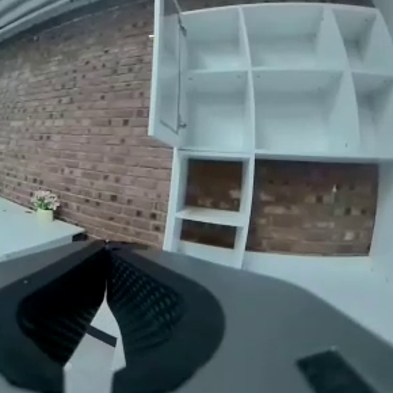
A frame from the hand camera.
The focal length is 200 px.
- How much is the distance from point (153, 24) to the cabinet door at (168, 56)?
- That's roughly 0.811m.
- Tell me the distance from the viewpoint to the cabinet door at (168, 56).
- 0.577m from the camera.
- Estimate how far from the lens point (7, 121) is.
- 1.197m or so.
- Which one is farther, camera-wise: point (114, 26) or point (197, 23)?
- The farther one is point (114, 26).
- What's the distance between point (114, 26) and point (197, 23)?
- It's about 0.734m.
- Depth of point (45, 26) from the viewer?
- 1.074m.
